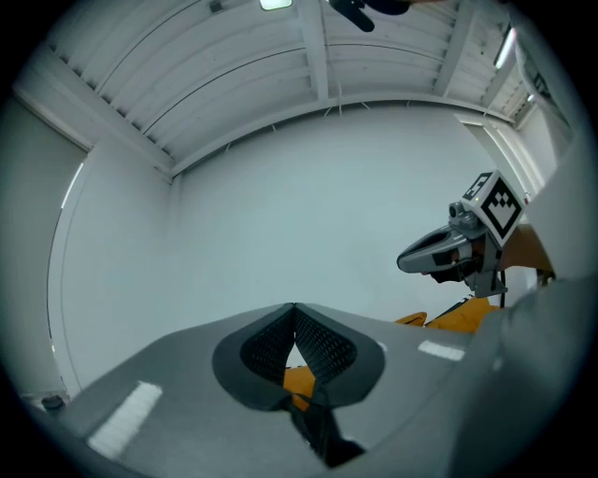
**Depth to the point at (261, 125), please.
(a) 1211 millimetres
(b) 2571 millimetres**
a

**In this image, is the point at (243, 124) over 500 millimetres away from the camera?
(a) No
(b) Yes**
b

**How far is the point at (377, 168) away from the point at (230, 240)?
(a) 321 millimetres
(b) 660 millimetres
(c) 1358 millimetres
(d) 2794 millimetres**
c

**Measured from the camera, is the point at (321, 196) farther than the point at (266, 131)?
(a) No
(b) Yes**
a

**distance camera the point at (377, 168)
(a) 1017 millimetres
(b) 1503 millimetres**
a

